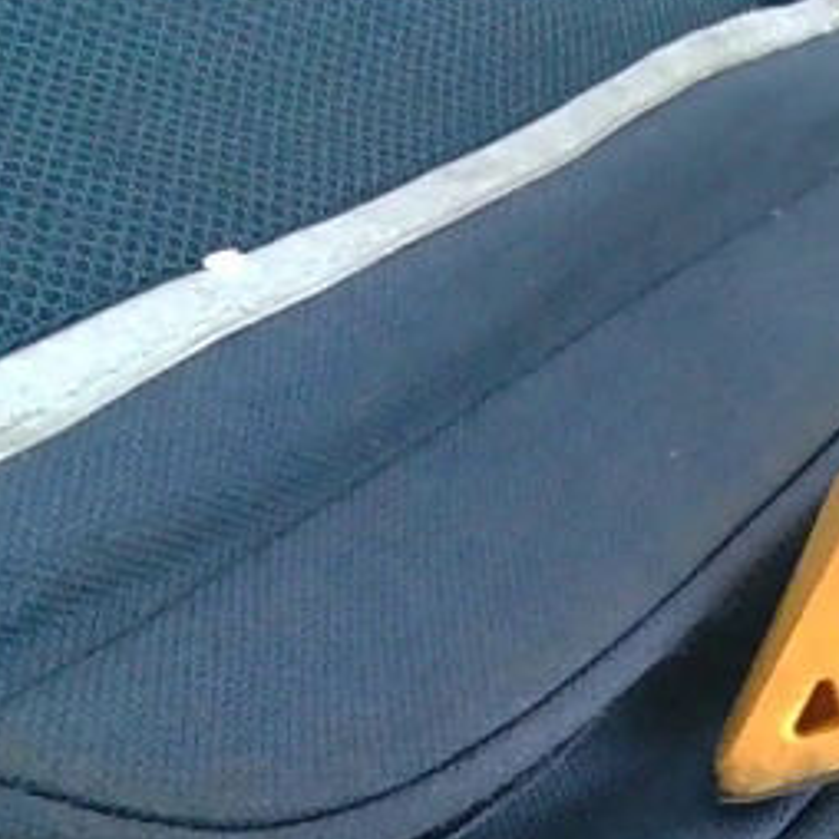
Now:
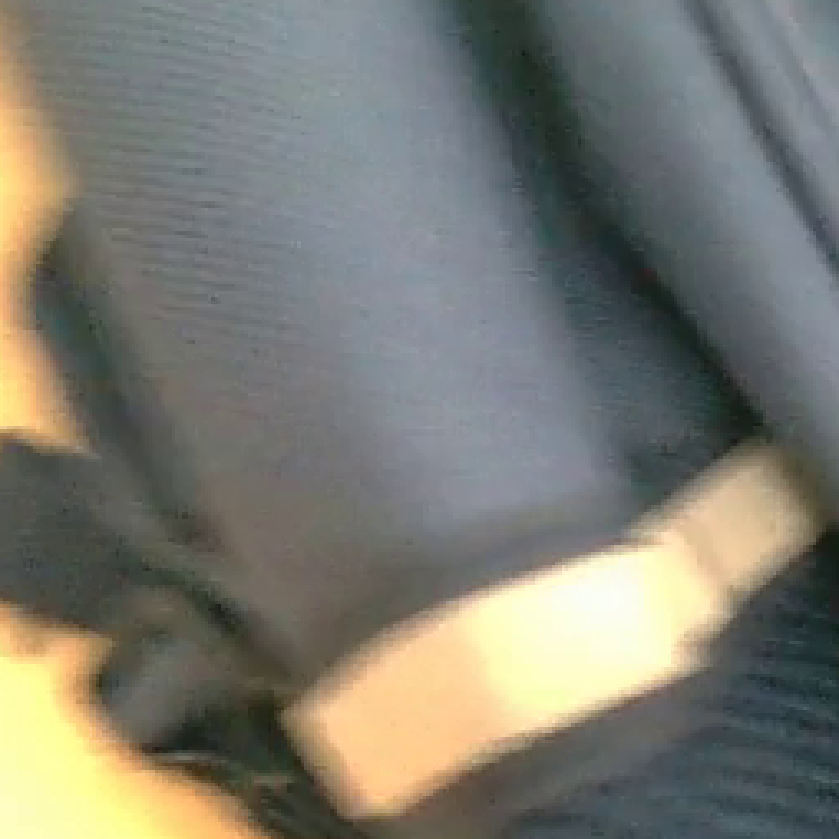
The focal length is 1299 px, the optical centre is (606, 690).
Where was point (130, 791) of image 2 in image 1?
out of view
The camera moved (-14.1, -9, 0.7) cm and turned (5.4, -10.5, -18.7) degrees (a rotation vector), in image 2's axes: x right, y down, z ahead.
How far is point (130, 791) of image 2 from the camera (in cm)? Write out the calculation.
Same point in image 1: out of view, so can't triangulate
Depth by eye ≈ 14.2 cm
